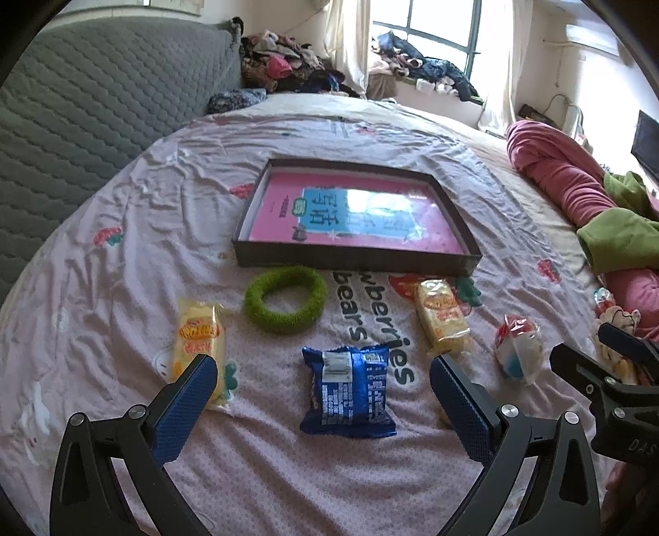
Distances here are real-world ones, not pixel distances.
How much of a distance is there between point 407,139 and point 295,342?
2.277 ft

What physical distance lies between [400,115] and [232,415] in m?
1.31

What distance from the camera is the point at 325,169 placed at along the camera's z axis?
0.42 meters

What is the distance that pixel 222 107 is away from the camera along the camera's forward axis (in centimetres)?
89.1

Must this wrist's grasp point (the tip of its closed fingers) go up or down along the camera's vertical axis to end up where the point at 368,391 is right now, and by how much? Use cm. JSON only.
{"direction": "down", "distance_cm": 4.3}

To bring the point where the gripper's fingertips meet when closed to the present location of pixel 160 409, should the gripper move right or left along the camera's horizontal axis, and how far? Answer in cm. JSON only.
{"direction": "left", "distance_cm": 5.6}

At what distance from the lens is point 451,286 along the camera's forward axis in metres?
0.28

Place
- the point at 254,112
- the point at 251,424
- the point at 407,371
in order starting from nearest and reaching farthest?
the point at 251,424 < the point at 407,371 < the point at 254,112

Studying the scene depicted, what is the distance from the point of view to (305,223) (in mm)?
333

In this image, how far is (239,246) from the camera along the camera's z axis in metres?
0.27

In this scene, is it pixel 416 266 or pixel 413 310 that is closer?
pixel 413 310

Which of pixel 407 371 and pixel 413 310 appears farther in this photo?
pixel 413 310

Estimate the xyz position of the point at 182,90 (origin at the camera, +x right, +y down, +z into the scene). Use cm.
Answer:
(-57.2, -77.0, 67.5)

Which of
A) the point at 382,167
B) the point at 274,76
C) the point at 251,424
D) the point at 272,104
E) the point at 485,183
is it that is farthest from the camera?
the point at 274,76

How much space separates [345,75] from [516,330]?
243.3 centimetres

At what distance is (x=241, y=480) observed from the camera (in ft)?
0.43

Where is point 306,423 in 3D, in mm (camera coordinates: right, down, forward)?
(-14, 100, 162)

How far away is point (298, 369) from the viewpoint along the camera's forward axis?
198 millimetres

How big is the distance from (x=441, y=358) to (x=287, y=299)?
17.2 cm

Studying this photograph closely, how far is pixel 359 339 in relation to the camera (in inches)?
8.85

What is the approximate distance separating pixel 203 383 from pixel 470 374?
0.21 m

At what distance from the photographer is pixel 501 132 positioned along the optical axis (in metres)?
1.85

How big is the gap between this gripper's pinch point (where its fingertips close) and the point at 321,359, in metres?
0.06

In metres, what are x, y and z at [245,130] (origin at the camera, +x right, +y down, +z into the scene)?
(-0.221, -0.422, 0.589)

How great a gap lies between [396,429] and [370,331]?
0.309 feet

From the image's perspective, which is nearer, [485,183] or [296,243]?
[296,243]

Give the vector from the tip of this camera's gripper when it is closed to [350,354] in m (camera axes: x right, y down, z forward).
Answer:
(0.019, 0.020, 0.059)
